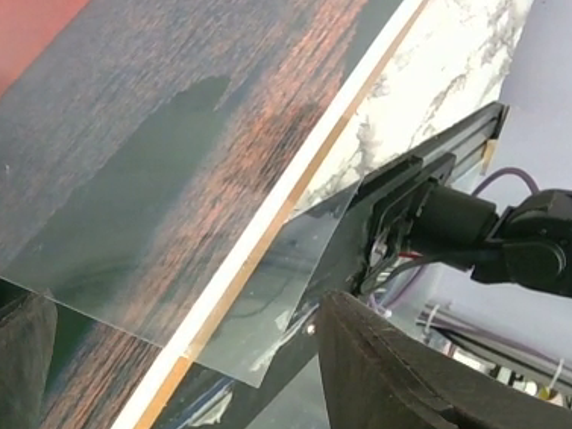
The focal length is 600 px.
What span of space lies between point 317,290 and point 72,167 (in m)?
0.26

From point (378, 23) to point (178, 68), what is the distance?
0.16 m

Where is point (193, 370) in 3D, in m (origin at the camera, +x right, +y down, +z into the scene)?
(-0.042, 0.071, 0.267)

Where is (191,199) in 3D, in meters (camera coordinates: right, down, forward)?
(-0.034, -0.005, 0.211)

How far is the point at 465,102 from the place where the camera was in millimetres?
583

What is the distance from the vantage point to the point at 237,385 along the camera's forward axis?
32.7 cm

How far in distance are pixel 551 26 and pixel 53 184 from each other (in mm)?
704

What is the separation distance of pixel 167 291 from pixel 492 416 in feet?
0.53

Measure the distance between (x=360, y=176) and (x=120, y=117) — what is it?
24.2 centimetres

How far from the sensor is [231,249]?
25.3 cm

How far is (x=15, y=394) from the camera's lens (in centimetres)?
10.8

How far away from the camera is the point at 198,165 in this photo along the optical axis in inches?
8.12

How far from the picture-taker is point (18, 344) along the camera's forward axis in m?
0.11

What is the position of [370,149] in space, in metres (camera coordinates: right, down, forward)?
(0.052, -0.041, 0.384)

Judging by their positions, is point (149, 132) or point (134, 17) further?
point (149, 132)

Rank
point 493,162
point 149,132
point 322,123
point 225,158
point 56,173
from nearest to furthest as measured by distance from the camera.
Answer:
1. point 56,173
2. point 149,132
3. point 225,158
4. point 322,123
5. point 493,162

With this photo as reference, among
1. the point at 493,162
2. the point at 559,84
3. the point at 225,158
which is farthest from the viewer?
the point at 493,162

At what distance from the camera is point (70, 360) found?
18.2cm

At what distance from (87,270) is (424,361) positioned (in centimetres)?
11.1

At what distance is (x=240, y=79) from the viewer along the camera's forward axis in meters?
0.21

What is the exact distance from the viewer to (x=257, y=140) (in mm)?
237

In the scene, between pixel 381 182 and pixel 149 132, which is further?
pixel 381 182
